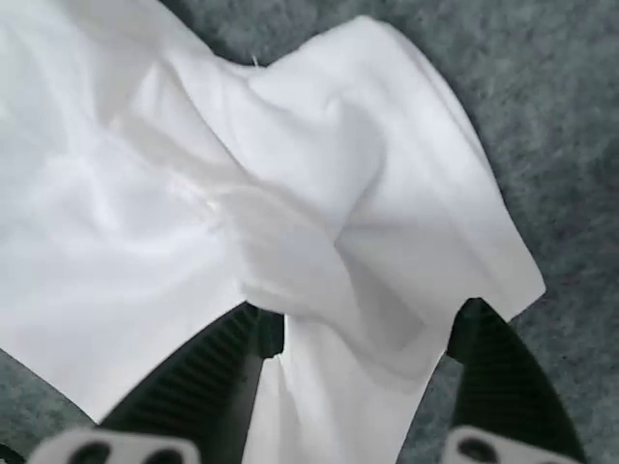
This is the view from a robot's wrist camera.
distance from camera to the point at (572,266) in centimeters?
14.9
Which of the point at (335,139) and the point at (605,345) is at the front, depth-wise?
point at (335,139)
Compute the depth of the white shirt at (193,221) in camera coordinates. Give it in centimeters.
14.2
What's the 3D distance the point at (483,155) to the point at (572,266) in centimeters?
5.5
Quick one: depth of the point at (77,183) in centimeters?
14.0
What's the camera depth reading for the point at (309,180) in centimeters?
13.1
